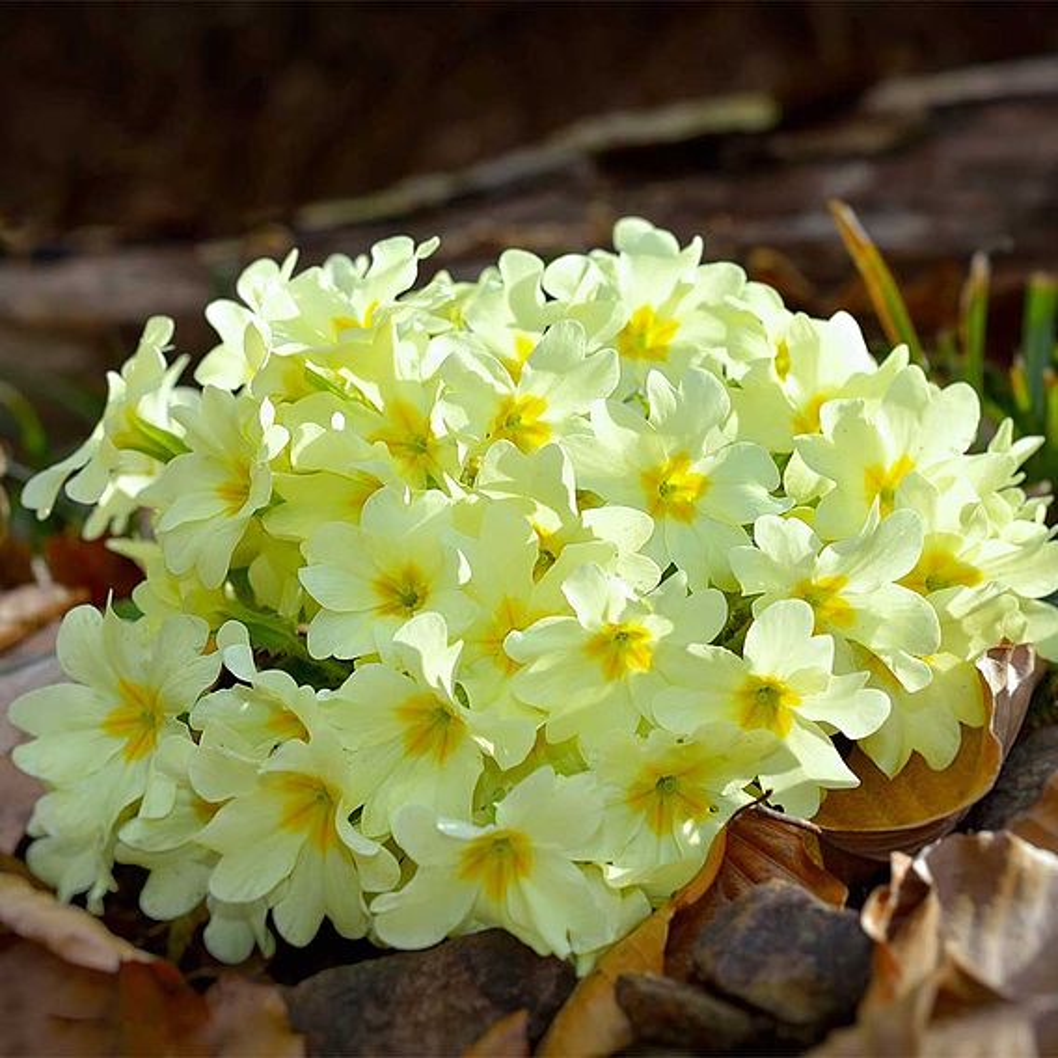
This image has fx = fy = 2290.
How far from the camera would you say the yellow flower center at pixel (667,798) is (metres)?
Approximately 0.341 metres.

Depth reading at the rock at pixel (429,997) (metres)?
Approximately 0.342 metres.

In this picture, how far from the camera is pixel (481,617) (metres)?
Approximately 0.338 metres.

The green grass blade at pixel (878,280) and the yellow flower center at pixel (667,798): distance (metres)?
Approximately 0.203 metres.

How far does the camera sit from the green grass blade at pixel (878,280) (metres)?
Approximately 0.511 metres.

